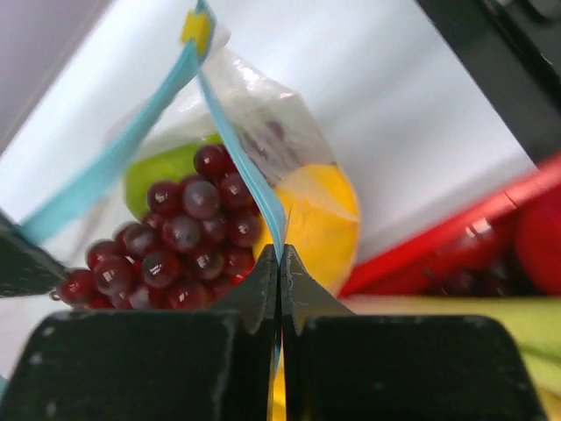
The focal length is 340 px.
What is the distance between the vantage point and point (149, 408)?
0.029 meters

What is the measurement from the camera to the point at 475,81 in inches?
10.66

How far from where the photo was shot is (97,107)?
0.447m

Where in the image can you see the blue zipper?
[241,167]

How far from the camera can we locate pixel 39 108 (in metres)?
0.498

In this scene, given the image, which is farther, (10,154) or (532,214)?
(10,154)

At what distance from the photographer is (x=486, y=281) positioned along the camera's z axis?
23.3 cm

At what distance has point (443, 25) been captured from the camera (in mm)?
277

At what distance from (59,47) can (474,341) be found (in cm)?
62.4

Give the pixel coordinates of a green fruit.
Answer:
[159,171]

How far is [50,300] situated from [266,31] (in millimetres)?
513

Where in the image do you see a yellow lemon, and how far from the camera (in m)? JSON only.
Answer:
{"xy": [321, 210], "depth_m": 0.207}

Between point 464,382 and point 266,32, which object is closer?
point 464,382

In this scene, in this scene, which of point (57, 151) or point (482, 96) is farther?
point (57, 151)

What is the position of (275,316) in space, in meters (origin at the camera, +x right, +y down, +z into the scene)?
(-0.002, 0.024, 0.081)

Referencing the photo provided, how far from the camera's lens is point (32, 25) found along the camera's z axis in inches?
18.05

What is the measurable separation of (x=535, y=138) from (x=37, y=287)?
1.105ft

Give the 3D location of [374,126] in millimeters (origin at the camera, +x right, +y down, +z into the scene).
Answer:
(81, -77, 305)

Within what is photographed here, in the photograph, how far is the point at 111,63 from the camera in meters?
0.428

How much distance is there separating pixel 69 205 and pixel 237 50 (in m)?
0.258
